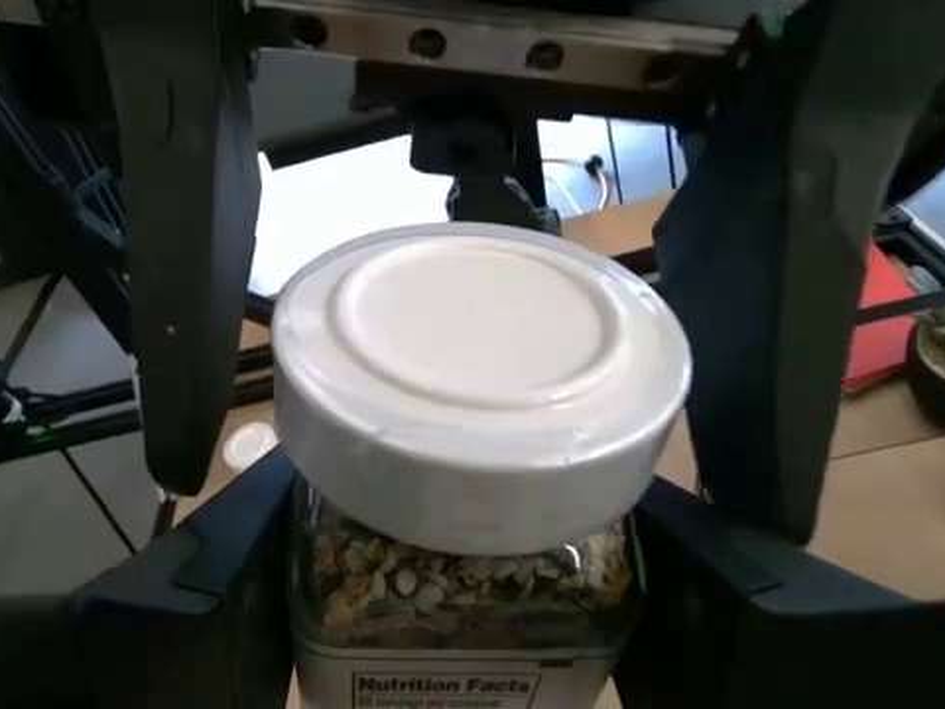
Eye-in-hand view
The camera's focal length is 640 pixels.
Grasp planning: width of the white cap @ x=483, y=363?
Around 4.1cm across.
